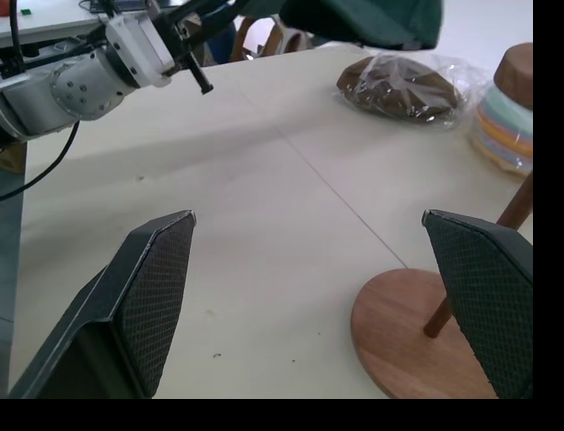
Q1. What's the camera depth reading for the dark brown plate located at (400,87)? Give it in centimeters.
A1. 58.6

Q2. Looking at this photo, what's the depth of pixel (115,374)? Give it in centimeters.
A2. 6.1

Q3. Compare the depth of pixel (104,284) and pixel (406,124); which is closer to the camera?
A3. pixel (104,284)

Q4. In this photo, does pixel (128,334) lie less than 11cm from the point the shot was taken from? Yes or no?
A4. Yes

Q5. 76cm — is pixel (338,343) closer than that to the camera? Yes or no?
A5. Yes

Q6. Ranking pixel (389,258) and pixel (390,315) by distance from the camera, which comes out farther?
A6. pixel (389,258)

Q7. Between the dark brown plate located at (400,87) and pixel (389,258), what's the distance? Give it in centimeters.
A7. 35.0

